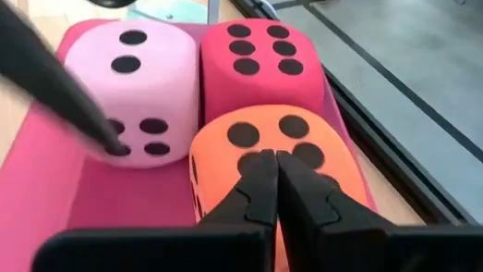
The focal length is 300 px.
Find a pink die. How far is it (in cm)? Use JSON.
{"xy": [131, 59], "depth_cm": 18.1}
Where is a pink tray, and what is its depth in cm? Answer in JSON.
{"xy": [65, 186], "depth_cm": 19.7}
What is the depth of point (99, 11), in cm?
34.4
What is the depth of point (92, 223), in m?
0.19
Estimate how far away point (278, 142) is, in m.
0.15
